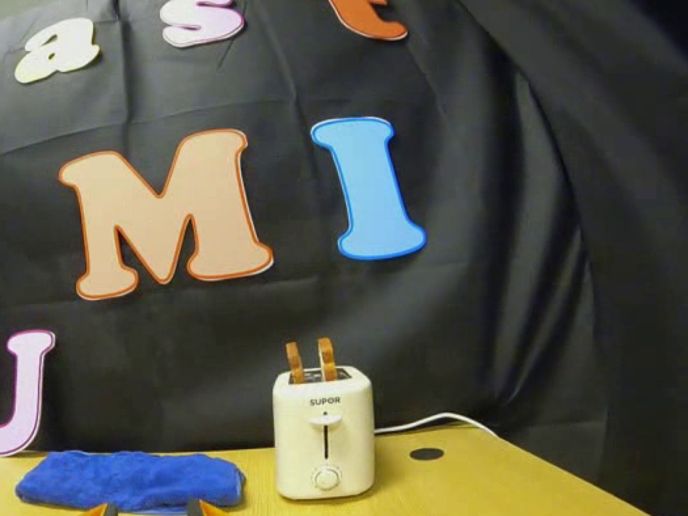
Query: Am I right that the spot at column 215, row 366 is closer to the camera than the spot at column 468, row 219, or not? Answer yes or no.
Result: yes
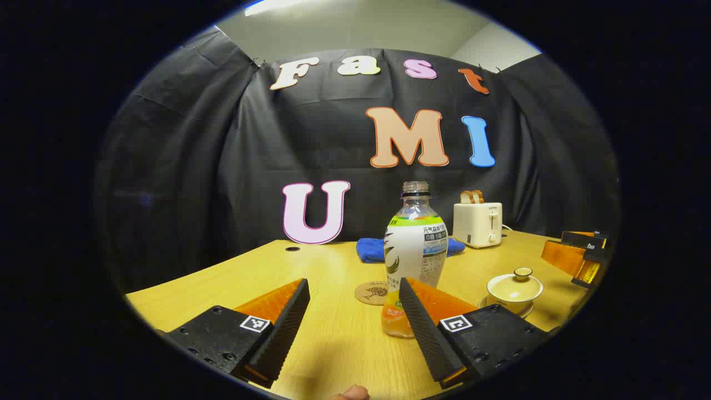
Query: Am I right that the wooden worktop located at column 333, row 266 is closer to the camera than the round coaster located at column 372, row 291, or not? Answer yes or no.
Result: no
